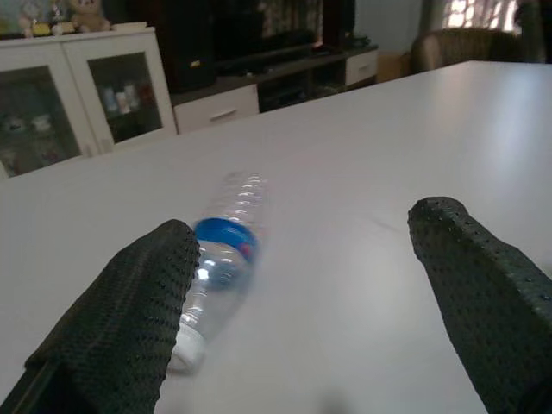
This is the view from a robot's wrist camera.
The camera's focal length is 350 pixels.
1. Please tell me the depth of the spot at pixel <435, 279> as seen from the camera.
The spot at pixel <435, 279> sits about 90 mm away.
2. What's the distance to the spot at pixel <145, 354> from the camera position?
About 68 mm.
3. In this image, is the spot at pixel <195, 314> over 400 mm away from the camera?
No
4. Along the viewing direction, how far away is the spot at pixel <28, 123>?
The camera is 1059 mm from the spot at pixel <28, 123>.
5. So how far away from us is the spot at pixel <137, 304> in this picture?
About 66 mm.
6. Tell me how far into the scene the spot at pixel <502, 348> sits, measured from the camera.
Somewhere near 65 mm.
